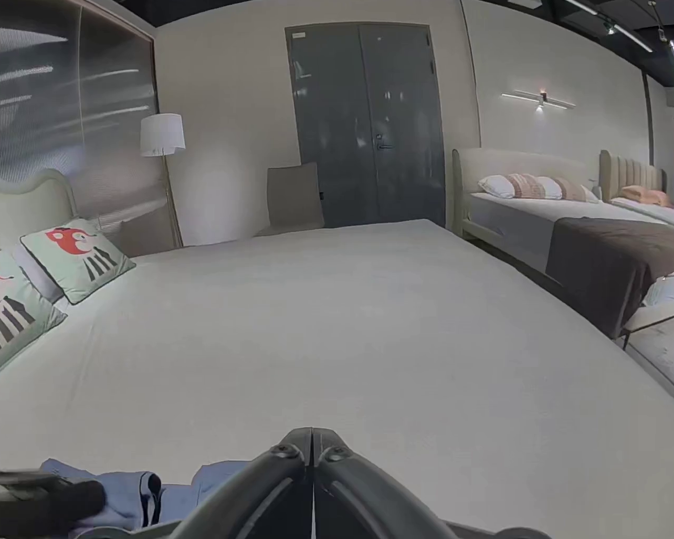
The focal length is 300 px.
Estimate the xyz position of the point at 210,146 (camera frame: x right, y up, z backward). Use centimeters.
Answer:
(-123.7, 126.0, -266.3)

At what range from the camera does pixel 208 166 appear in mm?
2720

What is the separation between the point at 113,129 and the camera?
177.6 cm

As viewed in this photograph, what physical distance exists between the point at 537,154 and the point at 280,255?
320.5 cm

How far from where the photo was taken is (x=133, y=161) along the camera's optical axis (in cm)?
208.1

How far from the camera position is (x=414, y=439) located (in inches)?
11.87

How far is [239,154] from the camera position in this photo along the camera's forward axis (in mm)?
2720

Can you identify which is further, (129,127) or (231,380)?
(129,127)

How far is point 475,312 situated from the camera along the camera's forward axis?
0.56 m

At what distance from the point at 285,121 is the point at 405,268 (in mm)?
2442

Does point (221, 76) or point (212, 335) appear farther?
point (221, 76)

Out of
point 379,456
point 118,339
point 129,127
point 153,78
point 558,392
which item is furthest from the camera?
point 153,78

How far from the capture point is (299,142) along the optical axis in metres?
2.76

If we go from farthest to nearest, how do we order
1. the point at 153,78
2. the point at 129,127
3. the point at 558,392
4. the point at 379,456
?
1. the point at 153,78
2. the point at 129,127
3. the point at 558,392
4. the point at 379,456

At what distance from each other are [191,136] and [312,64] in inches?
54.76

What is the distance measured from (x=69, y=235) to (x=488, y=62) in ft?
12.63

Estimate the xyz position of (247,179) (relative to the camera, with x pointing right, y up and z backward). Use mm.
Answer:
(-874, 906, -2808)

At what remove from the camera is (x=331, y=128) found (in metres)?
2.74

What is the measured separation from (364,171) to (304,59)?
130.1cm

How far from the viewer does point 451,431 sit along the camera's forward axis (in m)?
0.30

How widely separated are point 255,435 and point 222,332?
293 millimetres

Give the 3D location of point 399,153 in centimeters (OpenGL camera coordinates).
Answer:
(63.1, 117.8, -285.9)

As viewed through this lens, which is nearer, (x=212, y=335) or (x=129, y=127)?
(x=212, y=335)
